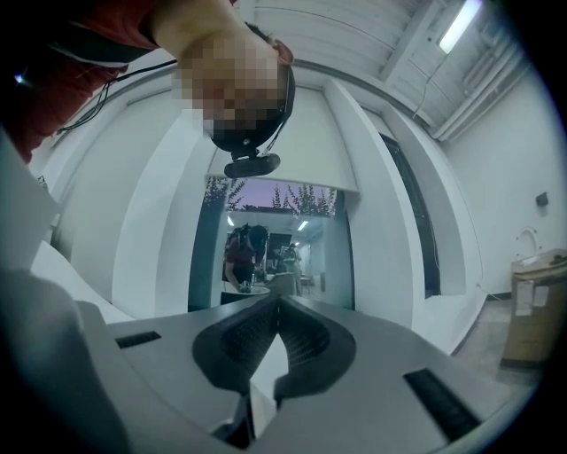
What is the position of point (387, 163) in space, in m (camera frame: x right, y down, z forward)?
(0.486, -0.302, 0.480)

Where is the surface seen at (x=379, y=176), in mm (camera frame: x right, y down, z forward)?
(455, -244, 514)

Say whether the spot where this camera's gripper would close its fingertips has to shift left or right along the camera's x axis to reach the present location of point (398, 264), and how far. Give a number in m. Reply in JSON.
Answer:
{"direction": "right", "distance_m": 0.452}

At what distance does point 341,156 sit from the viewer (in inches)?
27.80

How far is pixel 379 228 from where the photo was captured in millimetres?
520

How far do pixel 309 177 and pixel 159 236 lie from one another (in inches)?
24.98

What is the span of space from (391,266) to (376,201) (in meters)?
0.297

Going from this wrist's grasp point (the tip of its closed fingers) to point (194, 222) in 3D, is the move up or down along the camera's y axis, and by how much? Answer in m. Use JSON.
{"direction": "up", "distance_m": 0.085}

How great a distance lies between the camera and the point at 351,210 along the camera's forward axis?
733 mm

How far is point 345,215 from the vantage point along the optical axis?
78.8cm

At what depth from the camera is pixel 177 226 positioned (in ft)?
1.280

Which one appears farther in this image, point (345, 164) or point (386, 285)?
point (345, 164)

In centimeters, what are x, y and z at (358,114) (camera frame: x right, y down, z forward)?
(47.8, -71.1, 60.9)

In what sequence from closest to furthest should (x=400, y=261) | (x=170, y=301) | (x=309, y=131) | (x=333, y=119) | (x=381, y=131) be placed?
(x=170, y=301)
(x=400, y=261)
(x=309, y=131)
(x=333, y=119)
(x=381, y=131)

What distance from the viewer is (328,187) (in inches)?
24.43

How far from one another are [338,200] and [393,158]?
3.022 feet

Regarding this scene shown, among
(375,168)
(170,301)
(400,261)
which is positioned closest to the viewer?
(170,301)

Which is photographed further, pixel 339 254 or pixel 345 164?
pixel 339 254

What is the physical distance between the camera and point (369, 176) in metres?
0.574

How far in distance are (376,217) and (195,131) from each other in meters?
0.890

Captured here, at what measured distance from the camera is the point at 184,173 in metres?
0.388

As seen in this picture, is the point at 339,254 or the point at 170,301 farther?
the point at 339,254

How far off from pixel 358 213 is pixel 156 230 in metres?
0.872

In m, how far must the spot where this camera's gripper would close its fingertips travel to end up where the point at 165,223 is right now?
0.403

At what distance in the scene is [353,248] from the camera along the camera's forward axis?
2.270 ft

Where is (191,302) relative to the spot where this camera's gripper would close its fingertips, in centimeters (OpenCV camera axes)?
(-49.4, 35.8, 50.8)

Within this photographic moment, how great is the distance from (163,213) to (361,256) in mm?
851
